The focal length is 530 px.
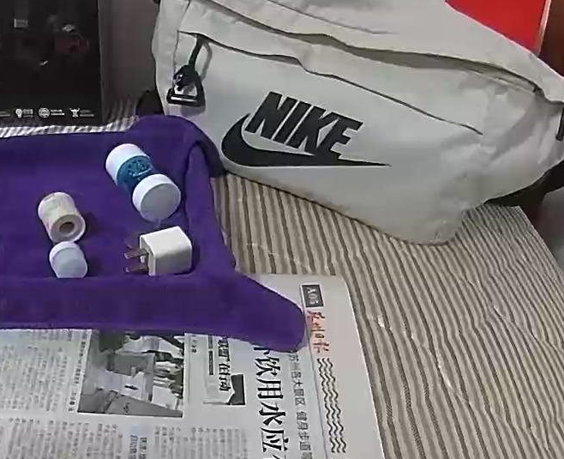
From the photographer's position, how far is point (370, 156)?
1.413ft

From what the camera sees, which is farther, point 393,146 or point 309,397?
point 393,146

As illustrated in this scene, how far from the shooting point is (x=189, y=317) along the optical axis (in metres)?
0.322

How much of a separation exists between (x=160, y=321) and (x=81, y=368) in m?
0.058

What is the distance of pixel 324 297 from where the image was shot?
366 mm

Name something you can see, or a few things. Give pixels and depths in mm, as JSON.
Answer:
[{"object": "bed", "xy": [512, 366], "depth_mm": 366}]

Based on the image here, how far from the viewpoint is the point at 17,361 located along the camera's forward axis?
28.4 centimetres

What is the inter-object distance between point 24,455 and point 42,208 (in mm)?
199

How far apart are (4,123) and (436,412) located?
0.515 metres

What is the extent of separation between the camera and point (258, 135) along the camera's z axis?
45.6cm

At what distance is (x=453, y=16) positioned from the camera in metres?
0.419

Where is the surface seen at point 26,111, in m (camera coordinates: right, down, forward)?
(-0.269, -0.141, 0.524)

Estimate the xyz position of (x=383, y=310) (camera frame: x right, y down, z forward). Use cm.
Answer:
(7.6, 5.6, 38.5)

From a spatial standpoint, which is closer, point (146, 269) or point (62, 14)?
point (146, 269)

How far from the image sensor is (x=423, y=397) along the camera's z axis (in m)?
0.326

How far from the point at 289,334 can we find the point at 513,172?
25.8 cm

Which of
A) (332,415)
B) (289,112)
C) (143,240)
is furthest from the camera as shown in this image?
(289,112)

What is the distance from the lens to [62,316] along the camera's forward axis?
0.998ft
